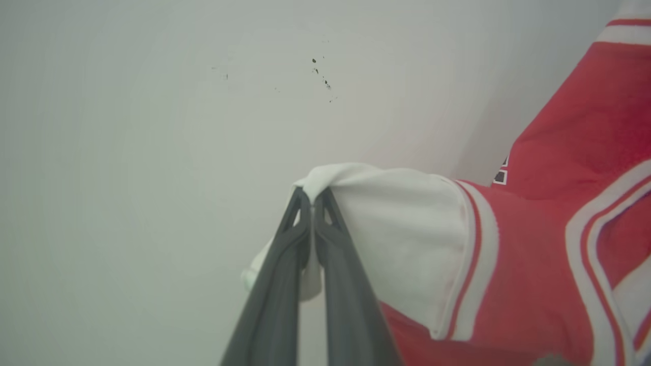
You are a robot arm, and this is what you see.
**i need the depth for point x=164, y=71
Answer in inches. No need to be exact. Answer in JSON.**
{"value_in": 11}

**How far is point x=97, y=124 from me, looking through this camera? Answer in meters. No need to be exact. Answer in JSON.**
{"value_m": 0.27}

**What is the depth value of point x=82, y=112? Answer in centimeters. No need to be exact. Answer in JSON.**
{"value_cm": 26}

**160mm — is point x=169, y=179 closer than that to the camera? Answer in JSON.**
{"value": false}

